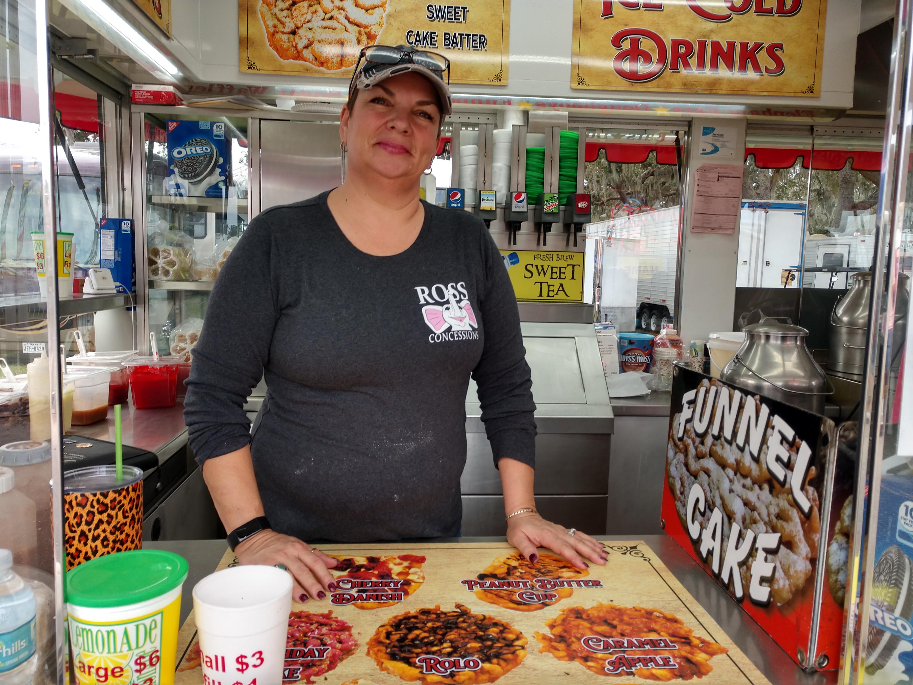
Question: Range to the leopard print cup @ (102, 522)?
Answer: Close to 0.958 meters.

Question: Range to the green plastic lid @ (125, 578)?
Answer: Close to 0.784 meters.

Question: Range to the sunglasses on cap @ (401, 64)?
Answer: Close to 1.310 meters.

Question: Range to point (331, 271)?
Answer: Close to 1.338 meters.

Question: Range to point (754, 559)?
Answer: Close to 1.071 meters.

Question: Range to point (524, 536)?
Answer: Close to 1.267 meters.

